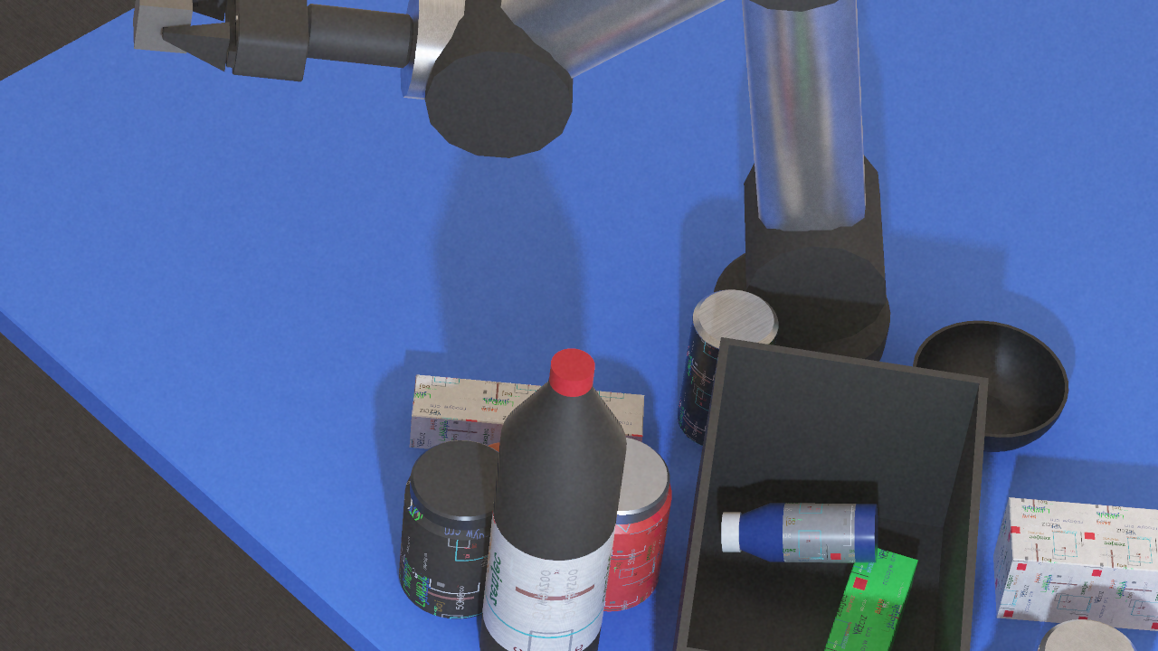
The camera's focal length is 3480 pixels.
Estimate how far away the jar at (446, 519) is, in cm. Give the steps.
Actual size ≈ 13.4 cm
Endpoints: (437, 615), (455, 440)
Size in the image = √((455 - 437)² + (615 - 440)²) = 176 px
Distance from the camera = focal length · actual size / size in the image = 3480 · 13.4 / 176 = 265.0 cm
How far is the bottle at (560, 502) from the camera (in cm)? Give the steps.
Actual size ≈ 8.6 cm
Endpoints: (495, 496), (617, 508)
Size in the image = √((617 - 495)² + (508 - 496)²) = 123 px
Distance from the camera = focal length · actual size / size in the image = 3480 · 8.6 / 123 = 243.3 cm
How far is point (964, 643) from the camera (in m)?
2.40
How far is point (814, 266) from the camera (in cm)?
268.2
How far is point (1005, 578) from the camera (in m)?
2.61
